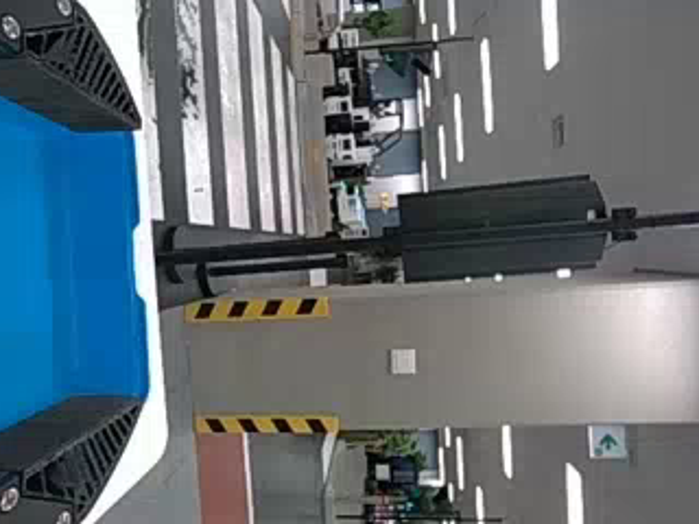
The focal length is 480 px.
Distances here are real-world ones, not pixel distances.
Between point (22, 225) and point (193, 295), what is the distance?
93.35 inches

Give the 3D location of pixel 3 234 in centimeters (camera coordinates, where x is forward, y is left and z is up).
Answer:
(41.4, 32.2, 2.5)

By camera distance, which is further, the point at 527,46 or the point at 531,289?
the point at 527,46

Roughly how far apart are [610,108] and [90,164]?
370.5 cm

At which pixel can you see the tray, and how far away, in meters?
[7,263], 0.419 meters

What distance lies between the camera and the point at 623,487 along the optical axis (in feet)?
11.40

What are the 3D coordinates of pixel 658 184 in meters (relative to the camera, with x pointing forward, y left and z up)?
(2.886, -1.789, 0.452)

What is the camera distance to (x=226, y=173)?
133.80 inches

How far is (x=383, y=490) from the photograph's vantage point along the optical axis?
281.02 inches

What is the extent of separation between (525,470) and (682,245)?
4.05 metres

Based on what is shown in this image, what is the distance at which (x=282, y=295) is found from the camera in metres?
2.63

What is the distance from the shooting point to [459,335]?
2.46 m

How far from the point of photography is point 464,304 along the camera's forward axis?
2.45 m

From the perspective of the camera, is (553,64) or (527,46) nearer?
(553,64)

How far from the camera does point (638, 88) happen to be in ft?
9.91

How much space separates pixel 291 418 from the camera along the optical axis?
2.52 metres

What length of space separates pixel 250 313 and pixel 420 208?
1.19 metres
